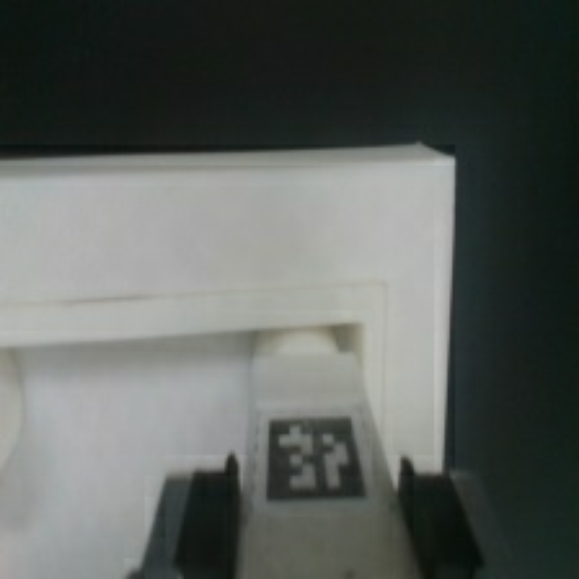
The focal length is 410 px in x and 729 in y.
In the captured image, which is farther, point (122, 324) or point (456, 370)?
point (456, 370)

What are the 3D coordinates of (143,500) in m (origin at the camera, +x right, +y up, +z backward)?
(-0.057, -0.046, -0.154)

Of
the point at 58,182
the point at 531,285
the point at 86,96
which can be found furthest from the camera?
the point at 531,285

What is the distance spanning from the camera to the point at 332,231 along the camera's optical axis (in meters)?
0.117

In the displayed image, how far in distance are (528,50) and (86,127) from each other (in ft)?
0.497

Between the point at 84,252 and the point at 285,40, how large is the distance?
0.072 meters

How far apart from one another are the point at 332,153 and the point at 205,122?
0.044 meters

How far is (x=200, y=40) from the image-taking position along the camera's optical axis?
0.134 m

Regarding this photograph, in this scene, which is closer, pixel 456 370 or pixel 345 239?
pixel 345 239

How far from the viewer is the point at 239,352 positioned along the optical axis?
148 millimetres

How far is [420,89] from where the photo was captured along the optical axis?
0.142m

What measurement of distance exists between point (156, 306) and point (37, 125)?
0.059 m

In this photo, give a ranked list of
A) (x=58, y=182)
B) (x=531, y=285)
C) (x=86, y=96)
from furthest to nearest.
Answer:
(x=531, y=285)
(x=86, y=96)
(x=58, y=182)

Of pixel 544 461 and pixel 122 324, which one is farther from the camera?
pixel 544 461

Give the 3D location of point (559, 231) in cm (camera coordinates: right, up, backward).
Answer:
(10.0, 1.1, -15.5)

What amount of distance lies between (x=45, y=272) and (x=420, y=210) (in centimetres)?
10.6

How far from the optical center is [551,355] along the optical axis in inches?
6.36

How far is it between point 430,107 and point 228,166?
74mm

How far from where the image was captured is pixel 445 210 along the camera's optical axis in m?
0.119

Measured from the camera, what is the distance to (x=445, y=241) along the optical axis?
0.120 meters

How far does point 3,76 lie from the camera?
0.433 feet

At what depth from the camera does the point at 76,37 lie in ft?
0.431

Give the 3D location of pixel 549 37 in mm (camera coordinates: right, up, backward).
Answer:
(89, 49, -143)
